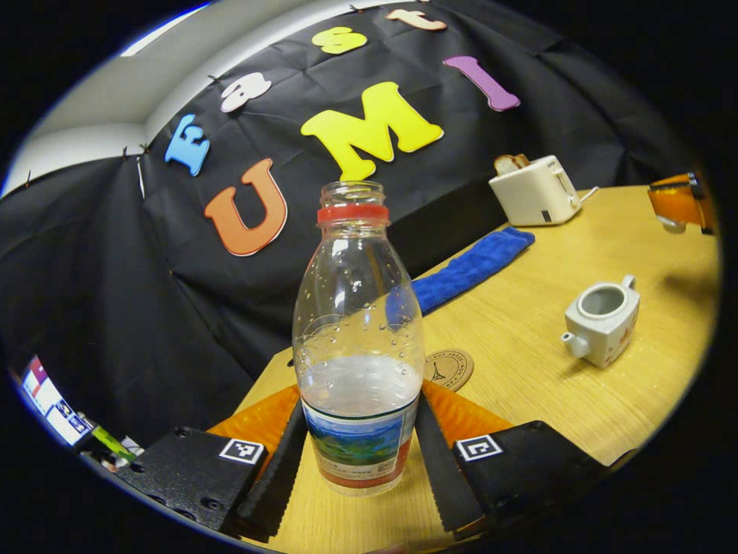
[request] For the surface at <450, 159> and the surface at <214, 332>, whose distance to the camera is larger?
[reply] the surface at <214, 332>
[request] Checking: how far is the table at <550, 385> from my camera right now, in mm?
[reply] roughly 142 millimetres
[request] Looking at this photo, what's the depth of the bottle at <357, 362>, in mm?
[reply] roughly 85 millimetres
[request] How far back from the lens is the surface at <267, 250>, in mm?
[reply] roughly 649 millimetres
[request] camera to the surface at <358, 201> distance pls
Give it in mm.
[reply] roughly 92 millimetres
